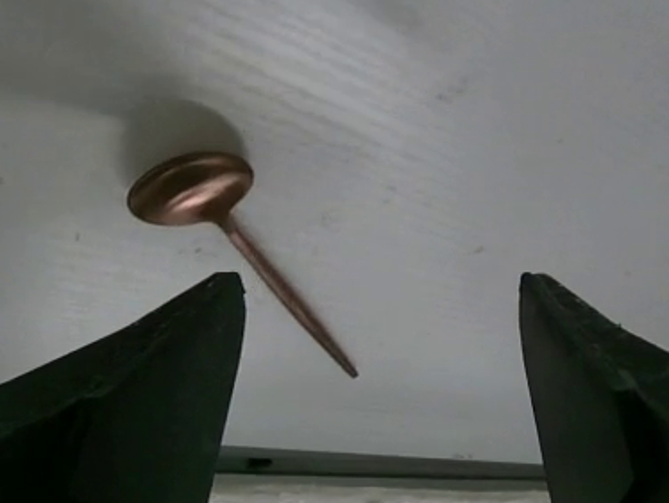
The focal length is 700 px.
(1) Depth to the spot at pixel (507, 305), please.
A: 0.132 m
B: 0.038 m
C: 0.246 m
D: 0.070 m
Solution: C
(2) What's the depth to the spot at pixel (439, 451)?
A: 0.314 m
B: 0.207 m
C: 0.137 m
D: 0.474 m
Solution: A
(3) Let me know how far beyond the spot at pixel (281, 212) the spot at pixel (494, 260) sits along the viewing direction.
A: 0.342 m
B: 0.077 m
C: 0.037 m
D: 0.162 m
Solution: C
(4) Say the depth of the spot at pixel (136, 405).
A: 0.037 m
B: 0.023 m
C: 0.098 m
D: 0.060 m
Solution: C
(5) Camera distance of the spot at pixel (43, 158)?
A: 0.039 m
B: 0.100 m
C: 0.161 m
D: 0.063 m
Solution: C
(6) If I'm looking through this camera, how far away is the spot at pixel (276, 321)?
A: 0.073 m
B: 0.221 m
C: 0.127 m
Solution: B
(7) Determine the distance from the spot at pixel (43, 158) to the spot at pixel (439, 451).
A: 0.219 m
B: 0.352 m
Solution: A
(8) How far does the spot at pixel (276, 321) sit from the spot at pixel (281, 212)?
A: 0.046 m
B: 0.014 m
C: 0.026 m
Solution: A
